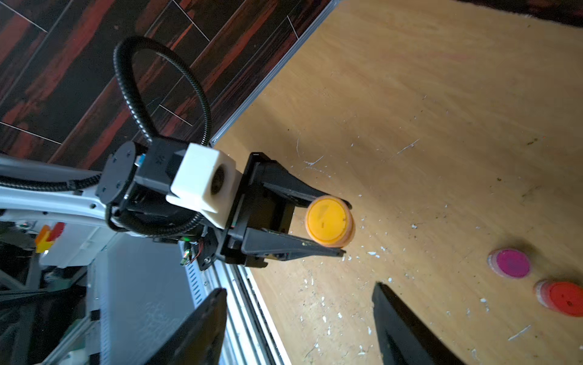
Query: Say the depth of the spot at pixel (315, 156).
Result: approximately 473 mm
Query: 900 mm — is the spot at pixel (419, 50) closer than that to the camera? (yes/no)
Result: yes
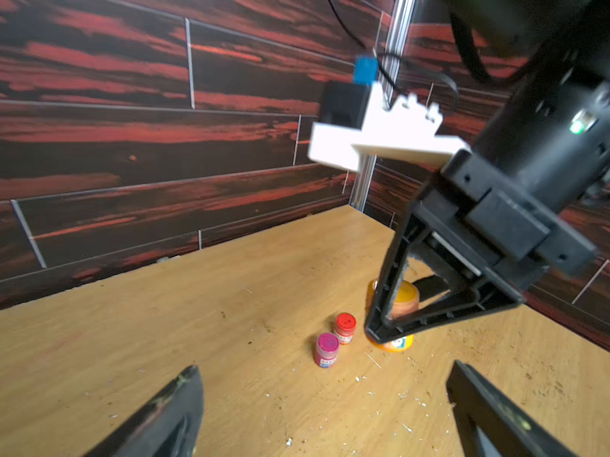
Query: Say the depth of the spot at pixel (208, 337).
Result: approximately 382 mm
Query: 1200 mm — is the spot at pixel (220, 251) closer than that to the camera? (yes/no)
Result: yes
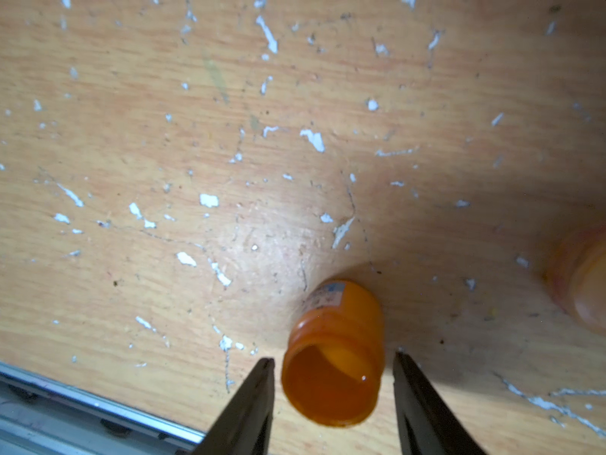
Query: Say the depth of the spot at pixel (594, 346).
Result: approximately 81 mm
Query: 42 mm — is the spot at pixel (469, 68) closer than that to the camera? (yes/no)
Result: no
